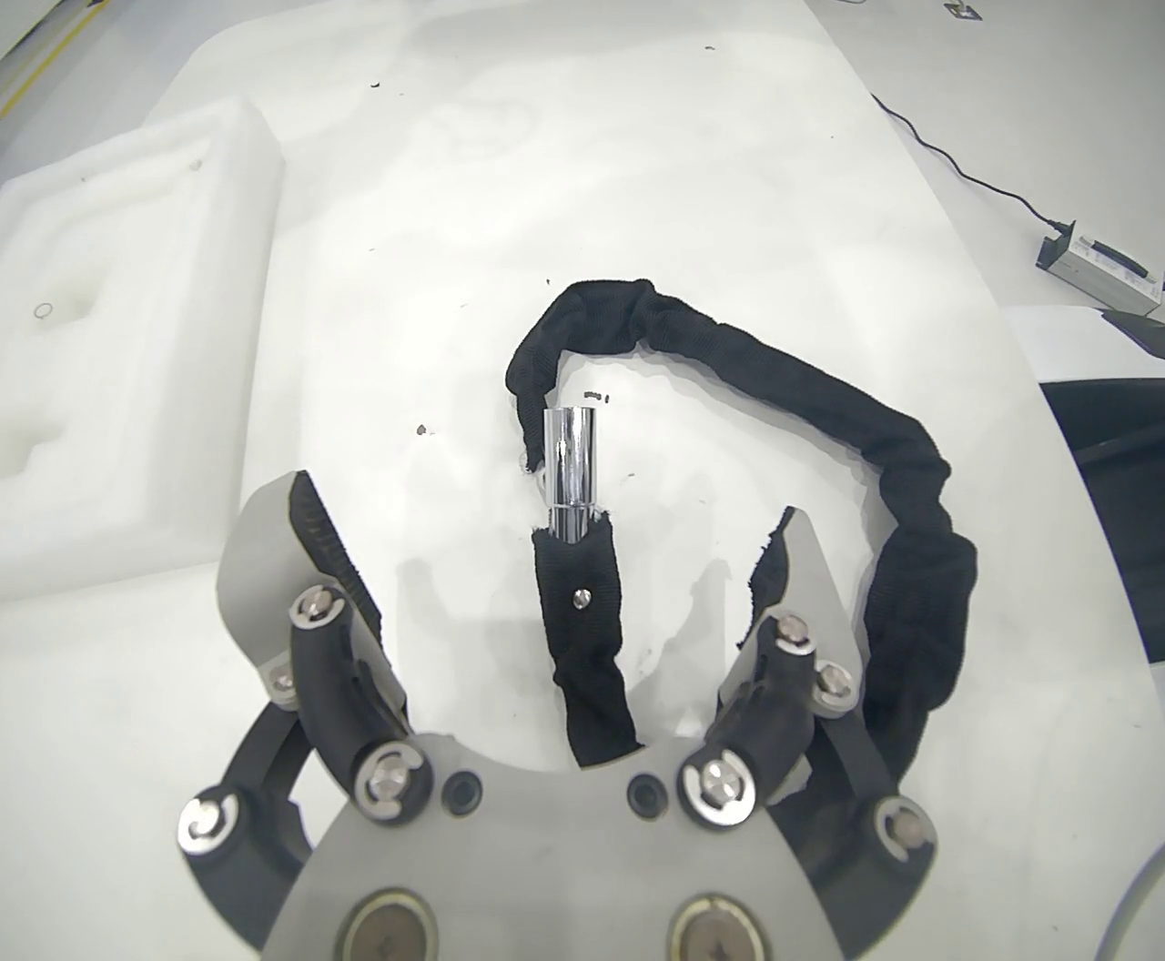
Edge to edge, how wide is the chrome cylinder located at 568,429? 0.7 inches.
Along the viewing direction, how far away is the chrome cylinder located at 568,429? 5.9 inches.
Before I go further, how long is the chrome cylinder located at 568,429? 1.8 inches.
